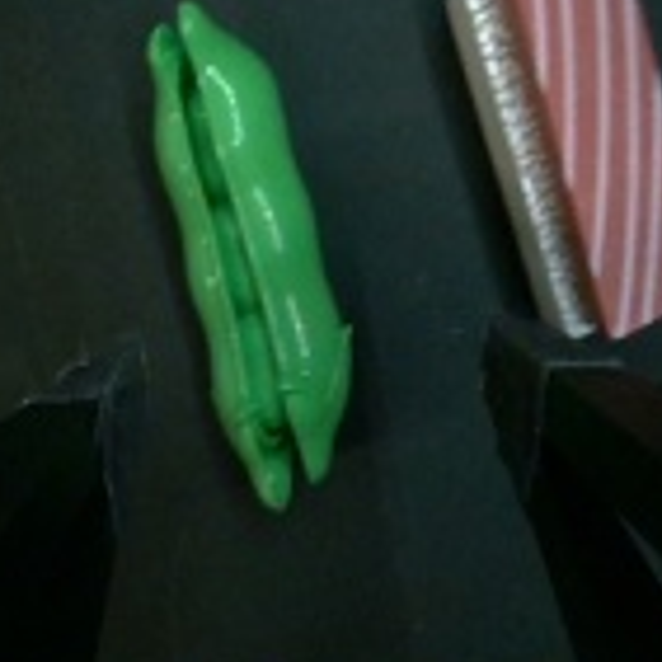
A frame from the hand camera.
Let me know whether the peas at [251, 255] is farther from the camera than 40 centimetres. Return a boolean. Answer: False
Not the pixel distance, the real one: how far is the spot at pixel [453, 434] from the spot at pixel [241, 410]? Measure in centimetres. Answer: Approx. 6.5 centimetres
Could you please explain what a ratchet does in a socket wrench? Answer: It lets the wrench turn a fastener in one direction while the handle swings back freely in the other.
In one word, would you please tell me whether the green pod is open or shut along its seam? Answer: Open
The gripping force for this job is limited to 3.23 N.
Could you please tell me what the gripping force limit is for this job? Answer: The gripping force limit is 3.23 N.
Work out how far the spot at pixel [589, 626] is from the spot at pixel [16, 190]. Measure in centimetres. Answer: Approx. 16.5 centimetres
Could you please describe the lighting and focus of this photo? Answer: Dim and slightly blurry
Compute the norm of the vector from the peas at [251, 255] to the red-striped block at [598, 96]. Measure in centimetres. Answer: Approx. 8.5 centimetres
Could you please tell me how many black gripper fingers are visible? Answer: Two gripper fingers
